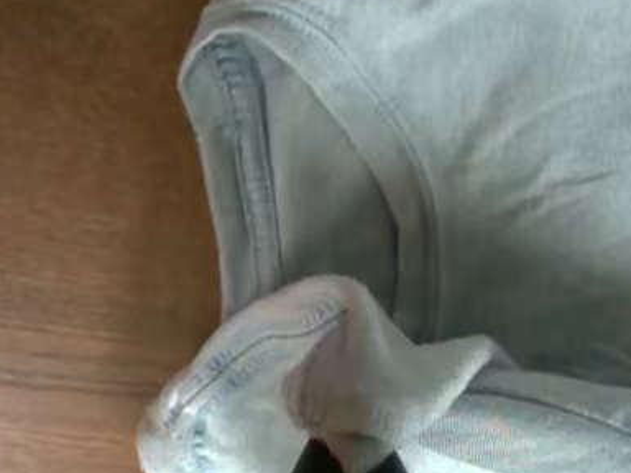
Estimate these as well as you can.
When the spot at (275, 123) and the spot at (344, 472) are compared by distance to the camera, the closer is the spot at (344, 472).
Along the camera's viewing axis, the spot at (32, 122) is 17.2 cm out.
A straight line from the spot at (32, 122) to the spot at (344, 472) would be 15.0 cm long.
The spot at (232, 10) has a depth from the camera of 16.2 cm.
